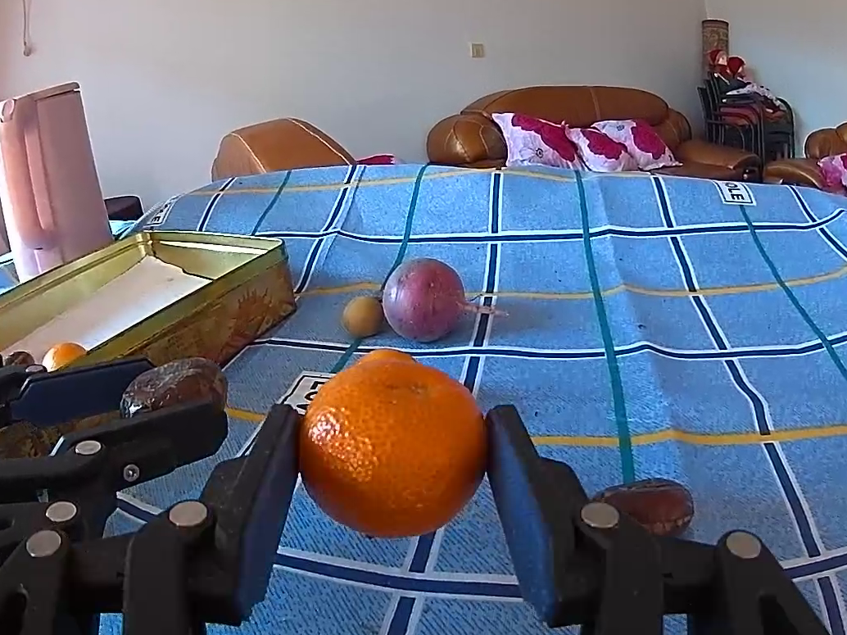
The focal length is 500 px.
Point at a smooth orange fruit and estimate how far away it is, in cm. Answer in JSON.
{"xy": [394, 442], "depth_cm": 10.0}
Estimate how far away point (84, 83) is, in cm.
204.0
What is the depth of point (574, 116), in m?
2.774
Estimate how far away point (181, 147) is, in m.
2.358
